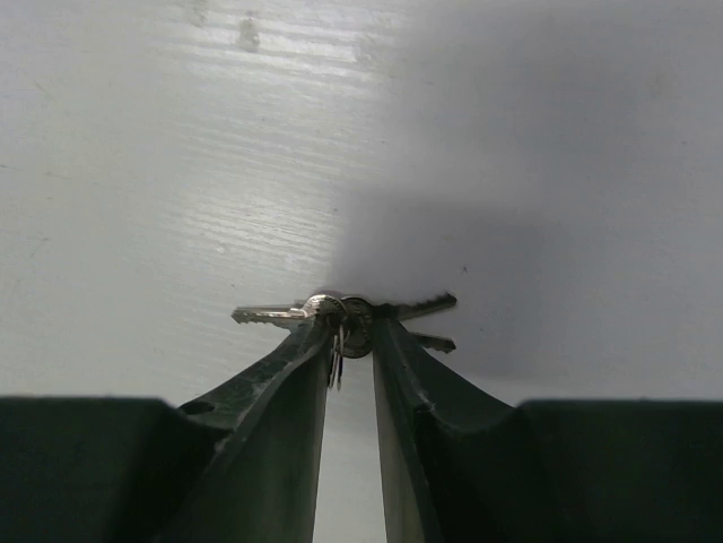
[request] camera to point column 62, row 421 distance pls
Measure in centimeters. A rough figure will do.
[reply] 3 cm.
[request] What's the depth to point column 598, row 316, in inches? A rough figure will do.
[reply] Maybe 6 in.
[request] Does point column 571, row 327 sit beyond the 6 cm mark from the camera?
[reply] yes
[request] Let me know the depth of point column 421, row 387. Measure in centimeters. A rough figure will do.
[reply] Point column 421, row 387 sits about 8 cm away.
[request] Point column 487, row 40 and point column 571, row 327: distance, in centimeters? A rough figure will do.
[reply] The distance is about 9 cm.
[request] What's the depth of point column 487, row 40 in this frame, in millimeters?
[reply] About 118 mm from the camera.
